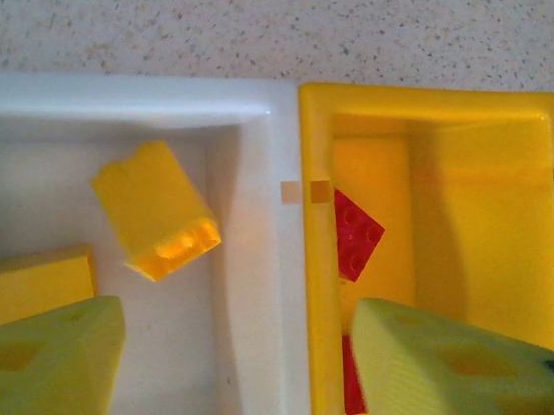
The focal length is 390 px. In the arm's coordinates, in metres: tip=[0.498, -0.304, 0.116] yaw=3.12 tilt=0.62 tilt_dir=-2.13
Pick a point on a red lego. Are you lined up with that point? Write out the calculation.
Red lego: pixel (356, 231)
Where the gripper would land if it went straight down: (183, 269)
Error right in the picture ~ 0.089 m
Error up in the picture ~ 0.011 m
Picture right, in the arm's axes = (cos(yaw), sin(yaw)) = (cos(3.12), sin(3.12)) = (-1.000, 0.022)
Picture up, in the arm's axes = (-sin(yaw), cos(yaw)) = (-0.022, -1.000)
Move = error right * picture right + error up * picture up = 0.089 * (-1.000, 0.022) + 0.011 * (-0.022, -1.000) = (-0.089, -0.009) m
Target = tip + move = (0.498, -0.304) + (-0.089, -0.009) = (0.409, -0.313) m
Length of the move = sqrt((-0.089)**2 + (-0.009)**2) = 0.089 m
Lined up (within 0.02 m)? 0.089 >= 0.02, so no
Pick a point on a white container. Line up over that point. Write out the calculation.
White container: pixel (112, 93)
Where the gripper would land if it went straight down: (183, 269)
Error right in the picture ~ -0.028 m
Error up in the picture ~ 0.056 m
Picture right, in the arm's axes = (cos(yaw), sin(yaw)) = (cos(3.12), sin(3.12)) = (-1.000, 0.022)
Picture up, in the arm's axes = (-sin(yaw), cos(yaw)) = (-0.022, -1.000)
Move = error right * picture right + error up * picture up = -0.028 * (-1.000, 0.022) + 0.056 * (-0.022, -1.000) = (0.027, -0.057) m
Target = tip + move = (0.498, -0.304) + (0.027, -0.057) = (0.525, -0.361) m
Length of the move = sqrt(0.027**2 + (-0.057)**2) = 0.063 m
Lined up already (within 0.02 m)? 0.063 >= 0.02, so no
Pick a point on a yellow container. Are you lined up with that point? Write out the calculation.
Yellow container: pixel (414, 98)
Where the gripper would land if it went straight down: (183, 269)
Error right in the picture ~ 0.073 m
Error up in the picture ~ 0.063 m
Picture right, in the arm's axes = (cos(yaw), sin(yaw)) = (cos(3.12), sin(3.12)) = (-1.000, 0.022)
Picture up, in the arm's axes = (-sin(yaw), cos(yaw)) = (-0.022, -1.000)
Move = error right * picture right + error up * picture up = 0.073 * (-1.000, 0.022) + 0.063 * (-0.022, -1.000) = (-0.074, -0.061) m
Target = tip + move = (0.498, -0.304) + (-0.074, -0.061) = (0.424, -0.365) m
Length of the move = sqrt((-0.074)**2 + (-0.061)**2) = 0.096 m
Lined up (within 0.02 m)? 0.096 >= 0.02, so no
